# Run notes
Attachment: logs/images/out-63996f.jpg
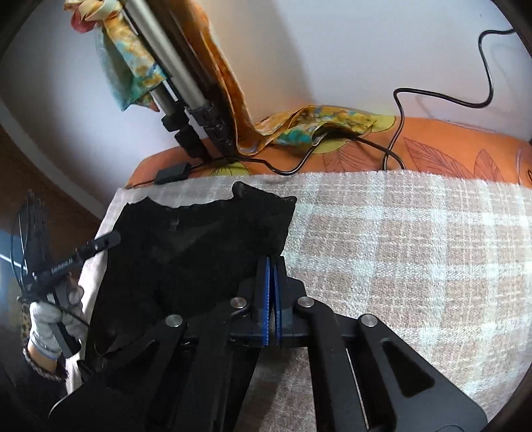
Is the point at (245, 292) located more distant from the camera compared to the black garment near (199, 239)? no
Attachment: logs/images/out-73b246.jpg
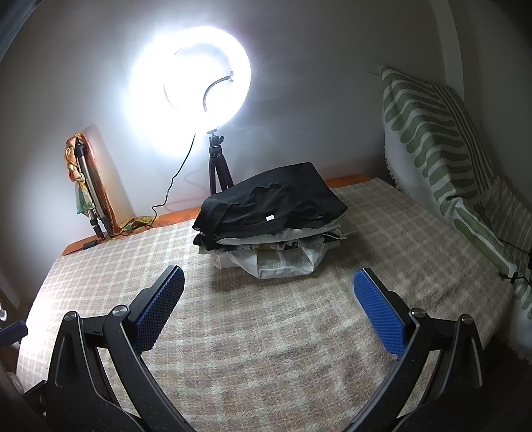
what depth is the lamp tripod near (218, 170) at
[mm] approx. 485 millimetres
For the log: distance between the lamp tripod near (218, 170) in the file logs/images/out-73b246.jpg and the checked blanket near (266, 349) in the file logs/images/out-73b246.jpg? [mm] approx. 400 millimetres
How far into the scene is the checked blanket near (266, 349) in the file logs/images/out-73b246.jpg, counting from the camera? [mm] approx. 220 millimetres
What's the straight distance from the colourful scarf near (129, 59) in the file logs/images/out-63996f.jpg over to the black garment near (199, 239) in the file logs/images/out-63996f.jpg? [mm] approx. 172 millimetres
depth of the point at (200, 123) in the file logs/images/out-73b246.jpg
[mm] approx. 435 millimetres
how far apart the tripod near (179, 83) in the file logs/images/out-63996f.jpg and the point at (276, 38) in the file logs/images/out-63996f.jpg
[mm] approx. 93 millimetres
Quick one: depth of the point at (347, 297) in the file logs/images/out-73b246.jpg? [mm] approx. 271 millimetres
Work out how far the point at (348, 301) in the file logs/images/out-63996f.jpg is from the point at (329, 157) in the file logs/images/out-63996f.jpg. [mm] approx. 111 millimetres
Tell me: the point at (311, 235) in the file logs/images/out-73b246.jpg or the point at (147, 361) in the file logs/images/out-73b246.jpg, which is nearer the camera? the point at (147, 361) in the file logs/images/out-73b246.jpg
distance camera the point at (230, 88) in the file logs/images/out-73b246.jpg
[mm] approx. 422 millimetres
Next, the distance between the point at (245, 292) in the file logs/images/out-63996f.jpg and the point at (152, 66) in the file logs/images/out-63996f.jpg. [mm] approx. 180 millimetres
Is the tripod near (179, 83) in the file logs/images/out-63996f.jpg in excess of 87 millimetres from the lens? yes
